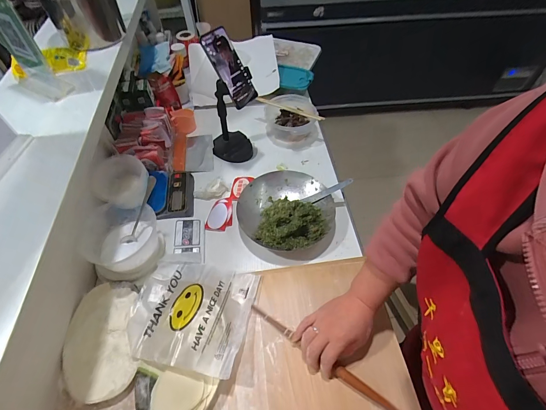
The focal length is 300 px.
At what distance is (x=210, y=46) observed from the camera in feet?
2.010

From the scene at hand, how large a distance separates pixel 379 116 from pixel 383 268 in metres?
1.879

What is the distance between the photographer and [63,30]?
618 mm

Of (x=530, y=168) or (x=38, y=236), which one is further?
(x=38, y=236)

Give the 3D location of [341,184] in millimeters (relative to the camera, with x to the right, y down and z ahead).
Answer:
(159, -48, 691)

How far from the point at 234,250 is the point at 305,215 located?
0.183 meters

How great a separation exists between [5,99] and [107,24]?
0.856 feet

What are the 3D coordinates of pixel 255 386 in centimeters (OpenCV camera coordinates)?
(-2.9, 30.3, 49.4)

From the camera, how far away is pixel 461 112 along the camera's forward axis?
2.129 m

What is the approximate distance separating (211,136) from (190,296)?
50.4 centimetres

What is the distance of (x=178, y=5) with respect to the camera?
5.418ft

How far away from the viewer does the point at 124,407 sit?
0.476 metres

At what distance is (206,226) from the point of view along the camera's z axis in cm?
70.8

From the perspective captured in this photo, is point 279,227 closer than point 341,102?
Yes

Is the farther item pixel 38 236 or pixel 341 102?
pixel 341 102

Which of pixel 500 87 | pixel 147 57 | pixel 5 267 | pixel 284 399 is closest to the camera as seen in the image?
pixel 5 267

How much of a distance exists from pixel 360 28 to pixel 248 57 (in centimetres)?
79.6

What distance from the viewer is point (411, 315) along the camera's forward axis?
1042 millimetres

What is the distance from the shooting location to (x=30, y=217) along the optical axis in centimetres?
39.2

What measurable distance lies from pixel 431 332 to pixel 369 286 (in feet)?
0.535

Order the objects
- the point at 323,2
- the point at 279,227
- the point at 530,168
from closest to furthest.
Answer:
the point at 530,168 → the point at 279,227 → the point at 323,2

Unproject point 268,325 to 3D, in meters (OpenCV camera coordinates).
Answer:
(-0.008, 0.223, 0.547)

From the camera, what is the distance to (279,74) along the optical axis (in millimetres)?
1001
